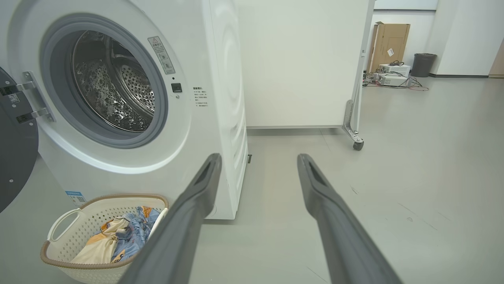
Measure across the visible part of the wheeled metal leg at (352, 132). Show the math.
Actual span ≈ 25.0 cm
Opposite edges: (346, 106), (357, 149)
Apparent span = √((357 − 346)² + (149 − 106)²) = 44 px
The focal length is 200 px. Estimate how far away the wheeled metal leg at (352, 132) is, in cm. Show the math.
Distance = focal length × actual span ÷ apparent span = 200 × 25.0 ÷ 44 = 113.6 cm
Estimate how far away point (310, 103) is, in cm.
108.2
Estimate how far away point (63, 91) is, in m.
0.501
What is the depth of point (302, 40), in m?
0.921
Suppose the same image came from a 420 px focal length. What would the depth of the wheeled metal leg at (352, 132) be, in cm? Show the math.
Distance = focal length × actual span ÷ apparent span = 420 × 25.0 ÷ 44 = 238.6 cm
